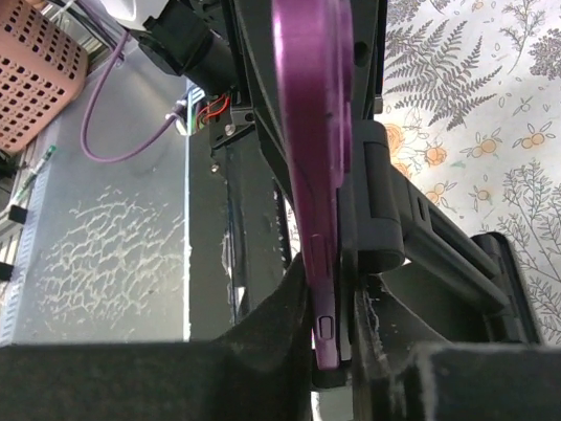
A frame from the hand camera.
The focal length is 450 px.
1. Estimate the distance that separates the spot at pixel (519, 67) and the spot at pixel (237, 151). In m, please. Return JSON.
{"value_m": 0.311}
2. The spot at pixel (103, 194) is how far from the camera, in m? Return JSON.
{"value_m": 0.688}
3. Is the spot at pixel (519, 67) less than 0.57 metres away from where the picture was taken? Return JSON.
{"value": true}
